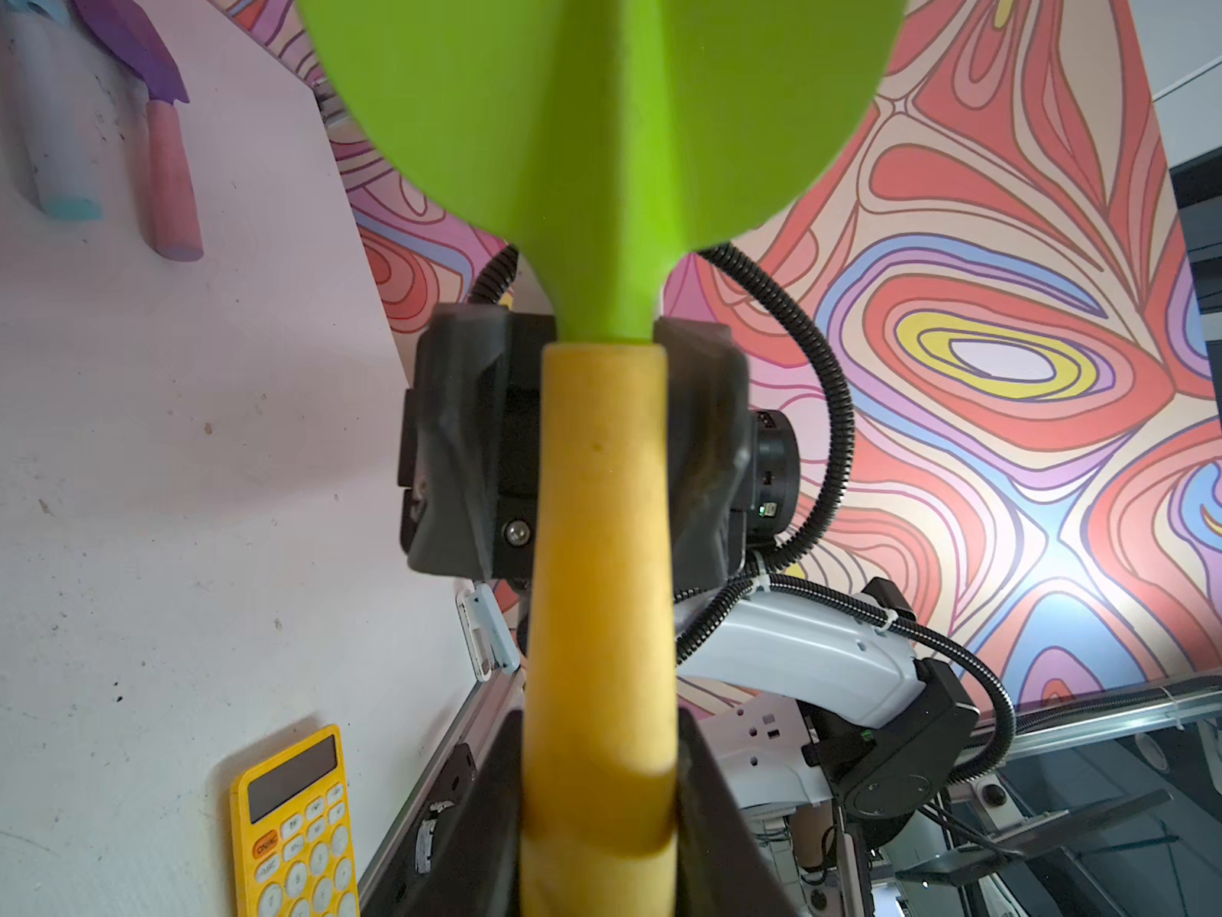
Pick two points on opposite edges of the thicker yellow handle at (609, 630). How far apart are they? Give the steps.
True span ≈ 2.0 cm
Endpoints: (530, 629), (673, 631)
Apparent span = sqrt((673 - 530)^2 + (631 - 629)^2) = 143 px
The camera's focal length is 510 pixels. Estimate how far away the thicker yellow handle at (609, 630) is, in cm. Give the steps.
Depth = focal length * true span / apparent span = 510 * 2.0 / 143 = 7.1 cm
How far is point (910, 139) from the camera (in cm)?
60.0
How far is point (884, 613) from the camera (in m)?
0.336
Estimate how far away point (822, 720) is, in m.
0.363
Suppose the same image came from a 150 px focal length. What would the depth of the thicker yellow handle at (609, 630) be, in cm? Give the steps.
Depth = focal length * true span / apparent span = 150 * 2.0 / 143 = 2.1 cm
